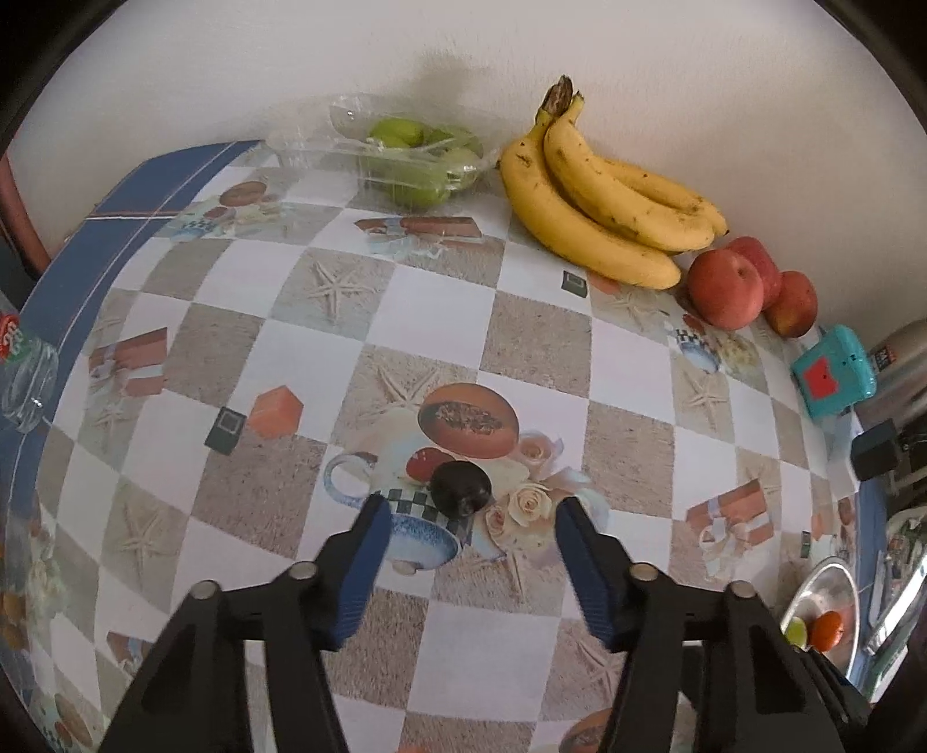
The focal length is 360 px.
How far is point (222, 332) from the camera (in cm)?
18.0
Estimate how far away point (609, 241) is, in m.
0.228
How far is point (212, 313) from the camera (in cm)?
18.2
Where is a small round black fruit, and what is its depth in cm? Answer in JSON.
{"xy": [462, 490], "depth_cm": 15.3}
